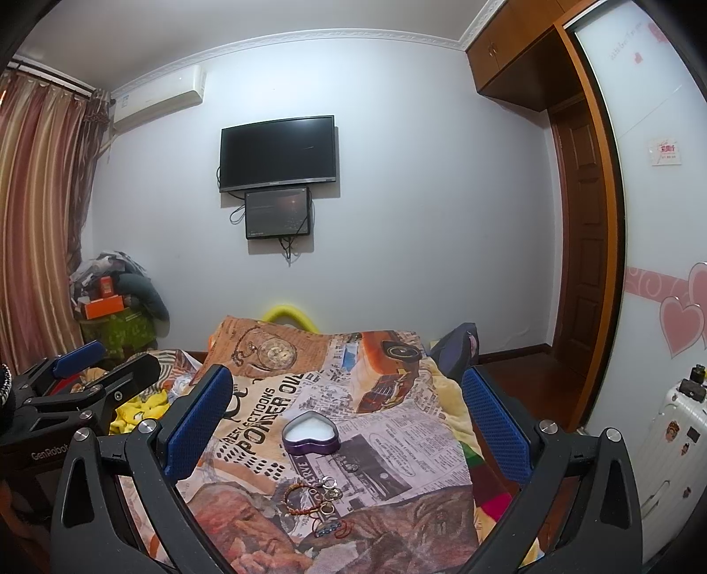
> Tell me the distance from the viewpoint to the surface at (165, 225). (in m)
About 1.55 metres
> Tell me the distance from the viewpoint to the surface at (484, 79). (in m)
About 1.28 metres
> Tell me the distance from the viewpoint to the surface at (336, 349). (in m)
About 1.01 metres
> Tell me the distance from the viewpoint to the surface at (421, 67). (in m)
About 1.39 metres
